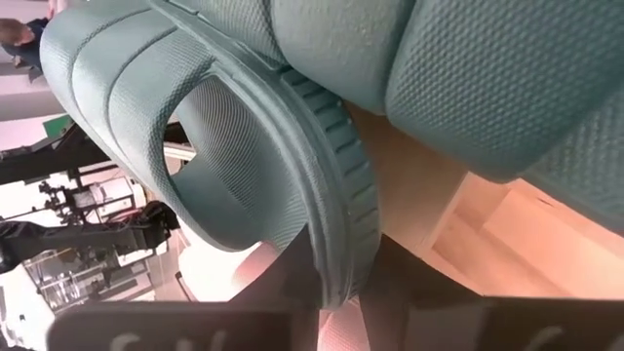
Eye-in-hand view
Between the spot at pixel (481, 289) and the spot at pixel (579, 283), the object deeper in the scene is the spot at pixel (481, 289).
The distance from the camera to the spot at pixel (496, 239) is 0.249 m.
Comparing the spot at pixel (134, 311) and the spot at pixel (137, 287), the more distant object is the spot at pixel (137, 287).
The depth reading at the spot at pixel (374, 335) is 0.081 m.
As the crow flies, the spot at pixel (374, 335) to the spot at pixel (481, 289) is 0.239 m.
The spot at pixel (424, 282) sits 0.065 m from the camera.
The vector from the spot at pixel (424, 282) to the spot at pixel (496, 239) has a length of 0.224 m.
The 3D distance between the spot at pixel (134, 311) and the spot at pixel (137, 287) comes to 6.731 m.
